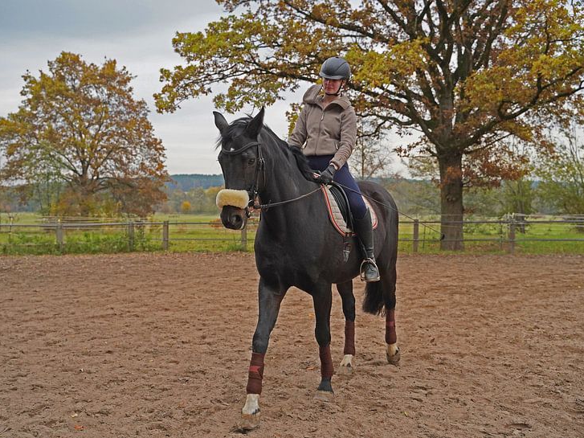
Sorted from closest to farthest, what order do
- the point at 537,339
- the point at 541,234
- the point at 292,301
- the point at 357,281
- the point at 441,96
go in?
the point at 537,339
the point at 292,301
the point at 357,281
the point at 441,96
the point at 541,234

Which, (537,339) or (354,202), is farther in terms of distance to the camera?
(537,339)

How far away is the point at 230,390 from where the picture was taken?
4385 mm

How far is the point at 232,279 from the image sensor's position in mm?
11182

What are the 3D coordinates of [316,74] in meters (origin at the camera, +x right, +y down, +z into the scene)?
(0.81, -4.88, 16.45)

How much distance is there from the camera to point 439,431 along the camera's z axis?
3.57 metres

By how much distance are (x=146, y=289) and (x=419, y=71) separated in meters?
11.1

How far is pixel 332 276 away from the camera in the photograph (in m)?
4.35

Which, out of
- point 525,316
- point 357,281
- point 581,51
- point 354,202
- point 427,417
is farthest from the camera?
point 581,51

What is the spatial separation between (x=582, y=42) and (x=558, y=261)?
20.3ft

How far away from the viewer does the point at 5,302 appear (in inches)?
327

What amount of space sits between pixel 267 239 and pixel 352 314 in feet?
5.71

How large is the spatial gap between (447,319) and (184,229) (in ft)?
64.6

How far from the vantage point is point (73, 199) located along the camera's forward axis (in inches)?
1036

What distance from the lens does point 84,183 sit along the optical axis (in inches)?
1093

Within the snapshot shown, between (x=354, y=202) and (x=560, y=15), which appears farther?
(x=560, y=15)

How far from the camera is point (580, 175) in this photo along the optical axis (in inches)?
1045

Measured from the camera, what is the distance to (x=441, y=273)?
12147 millimetres

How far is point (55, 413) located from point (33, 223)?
2321cm

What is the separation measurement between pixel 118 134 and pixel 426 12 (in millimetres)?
18940

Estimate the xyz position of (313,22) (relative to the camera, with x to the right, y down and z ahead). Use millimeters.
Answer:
(745, -6741, 16758)

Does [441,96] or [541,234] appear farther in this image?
[541,234]

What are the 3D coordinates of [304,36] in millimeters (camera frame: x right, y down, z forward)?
(390, -5918, 15809)
